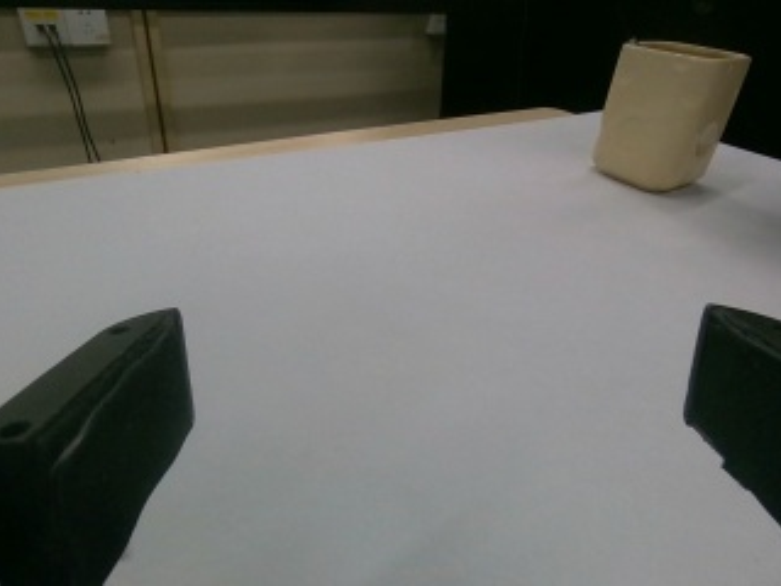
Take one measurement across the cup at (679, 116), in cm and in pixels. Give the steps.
True span: about 10.1 cm
Endpoints: (606, 95), (723, 130)
Apparent span = sqrt((723 - 606)^2 + (130 - 95)^2) = 122 px
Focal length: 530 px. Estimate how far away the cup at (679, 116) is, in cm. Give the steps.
Depth = focal length * true span / apparent span = 530 * 10.1 / 122 = 43.9 cm
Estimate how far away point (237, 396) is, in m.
0.22
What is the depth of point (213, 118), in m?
1.53
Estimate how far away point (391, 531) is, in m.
0.18
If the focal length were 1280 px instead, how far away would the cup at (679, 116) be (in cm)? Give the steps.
Depth = focal length * true span / apparent span = 1280 * 10.1 / 122 = 106.0 cm
